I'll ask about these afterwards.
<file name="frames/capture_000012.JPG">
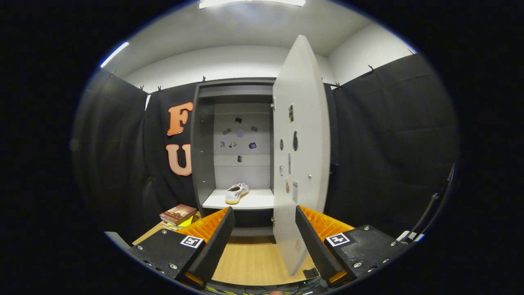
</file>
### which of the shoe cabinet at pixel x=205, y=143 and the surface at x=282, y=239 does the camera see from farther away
shoe cabinet at pixel x=205, y=143

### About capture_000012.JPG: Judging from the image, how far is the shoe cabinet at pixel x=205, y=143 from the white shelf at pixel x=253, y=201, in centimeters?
40.8

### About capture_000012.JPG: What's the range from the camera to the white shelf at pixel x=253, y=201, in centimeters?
60.4

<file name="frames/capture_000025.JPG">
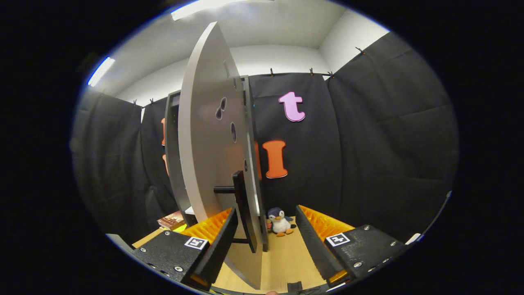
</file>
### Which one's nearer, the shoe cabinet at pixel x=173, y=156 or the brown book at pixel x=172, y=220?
shoe cabinet

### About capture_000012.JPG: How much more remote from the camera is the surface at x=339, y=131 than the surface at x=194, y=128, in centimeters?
60.3

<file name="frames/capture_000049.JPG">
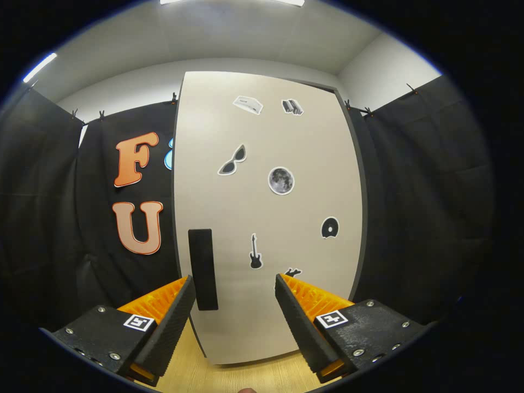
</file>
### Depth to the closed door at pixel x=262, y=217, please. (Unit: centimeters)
28.7

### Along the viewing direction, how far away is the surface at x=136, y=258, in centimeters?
67.8

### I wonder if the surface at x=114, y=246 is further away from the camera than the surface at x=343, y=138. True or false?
True

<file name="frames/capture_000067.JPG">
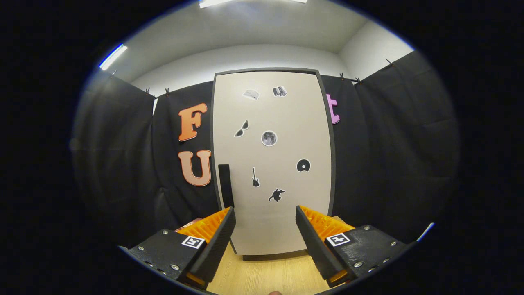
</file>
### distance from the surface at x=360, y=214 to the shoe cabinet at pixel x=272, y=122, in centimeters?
124.7

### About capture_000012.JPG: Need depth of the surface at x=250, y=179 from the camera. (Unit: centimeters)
82.4

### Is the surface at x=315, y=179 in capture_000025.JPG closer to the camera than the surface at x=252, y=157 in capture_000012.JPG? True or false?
False

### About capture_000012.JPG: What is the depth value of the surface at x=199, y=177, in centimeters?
54.7

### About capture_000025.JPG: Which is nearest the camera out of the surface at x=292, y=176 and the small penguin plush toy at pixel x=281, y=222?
small penguin plush toy at pixel x=281, y=222

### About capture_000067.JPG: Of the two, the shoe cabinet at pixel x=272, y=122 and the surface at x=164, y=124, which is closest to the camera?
shoe cabinet at pixel x=272, y=122

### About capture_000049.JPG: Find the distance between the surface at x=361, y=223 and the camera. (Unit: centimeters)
33.1

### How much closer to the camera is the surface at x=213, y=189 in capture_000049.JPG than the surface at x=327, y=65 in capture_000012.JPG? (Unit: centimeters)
117.5

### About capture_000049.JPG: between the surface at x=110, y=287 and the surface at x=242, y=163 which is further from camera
surface at x=110, y=287

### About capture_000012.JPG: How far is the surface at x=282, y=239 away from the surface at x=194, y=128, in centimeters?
60.1

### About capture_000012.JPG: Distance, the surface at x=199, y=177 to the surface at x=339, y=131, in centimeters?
118.1

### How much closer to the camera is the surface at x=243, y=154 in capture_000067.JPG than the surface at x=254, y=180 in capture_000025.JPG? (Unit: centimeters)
6.9

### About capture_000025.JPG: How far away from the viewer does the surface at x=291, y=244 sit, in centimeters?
55.1

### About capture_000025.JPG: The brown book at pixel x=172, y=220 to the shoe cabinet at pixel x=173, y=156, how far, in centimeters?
58.2

